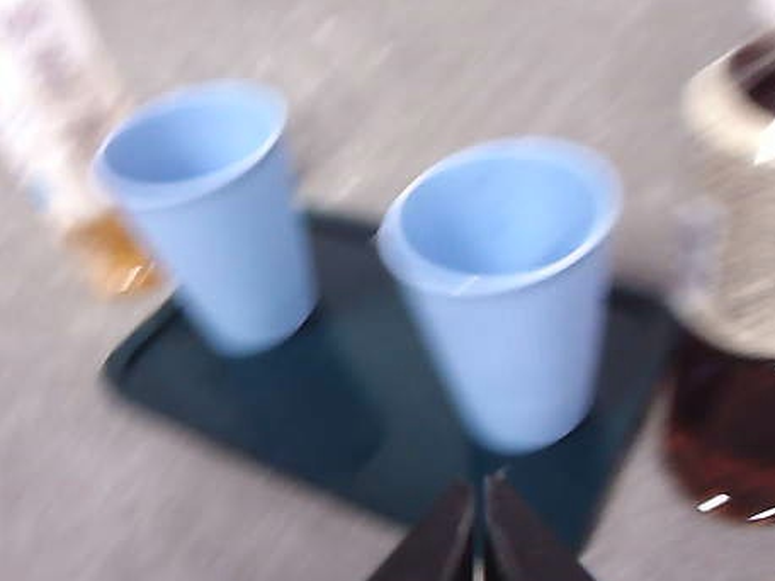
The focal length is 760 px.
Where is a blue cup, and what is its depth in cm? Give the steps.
Location: (250, 279)
Endpoints: (164, 97), (306, 317)
Size in the image = √((306 − 164)² + (317 − 97)²) = 262 px
Actual size ≈ 12.5 cm
Distance = focal length × actual size / size in the image = 760 × 12.5 / 262 = 36.3 cm
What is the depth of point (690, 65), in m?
0.542
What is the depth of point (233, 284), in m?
0.358
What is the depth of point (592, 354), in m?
0.311
